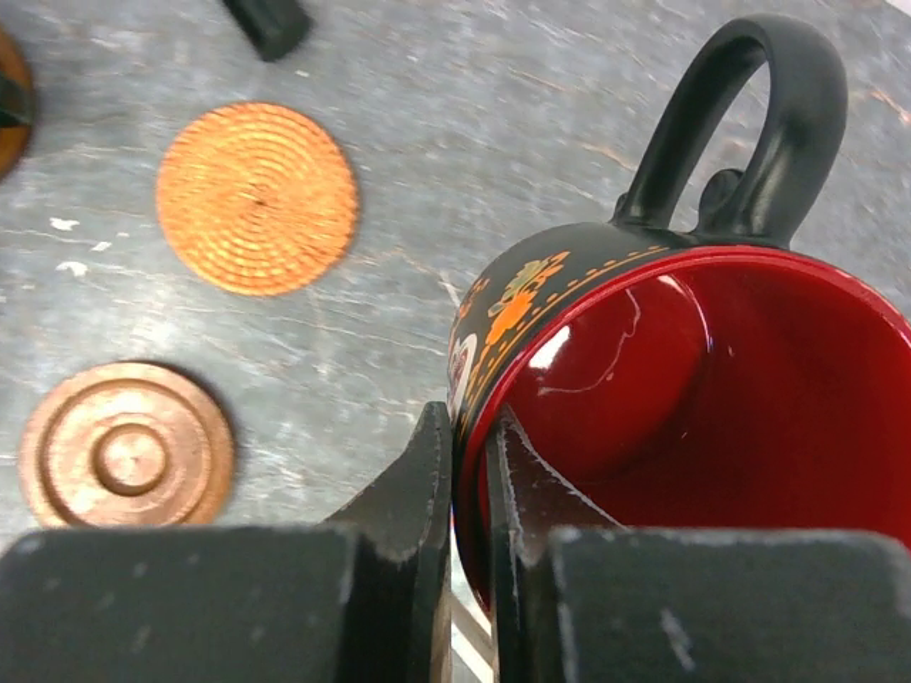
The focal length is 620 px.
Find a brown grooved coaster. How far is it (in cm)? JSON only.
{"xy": [128, 444], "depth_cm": 33.7}
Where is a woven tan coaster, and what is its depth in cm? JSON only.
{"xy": [258, 198], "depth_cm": 34.4}
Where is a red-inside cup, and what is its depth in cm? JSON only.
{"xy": [733, 386], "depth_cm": 17.9}
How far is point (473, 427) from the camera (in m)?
0.111
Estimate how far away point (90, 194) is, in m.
0.334
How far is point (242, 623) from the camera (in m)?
0.031
